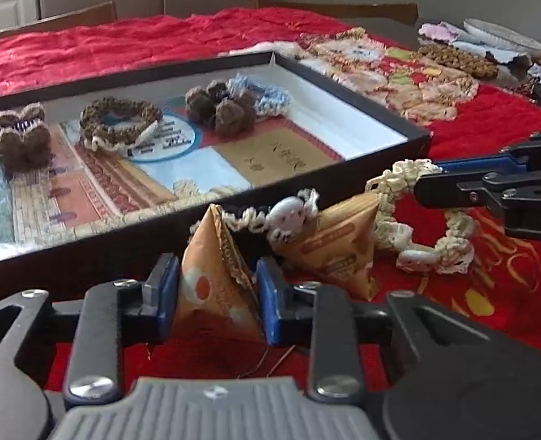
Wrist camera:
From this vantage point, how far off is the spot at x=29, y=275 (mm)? The depth is 170 mm.
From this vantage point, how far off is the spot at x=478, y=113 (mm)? The depth is 439 mm.
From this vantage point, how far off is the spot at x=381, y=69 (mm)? The depth is 521 mm.
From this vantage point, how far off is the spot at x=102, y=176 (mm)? The depth is 277 mm.
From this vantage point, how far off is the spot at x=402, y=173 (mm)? The depth is 229 mm.
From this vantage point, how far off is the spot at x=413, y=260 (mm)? The depth is 225 mm.
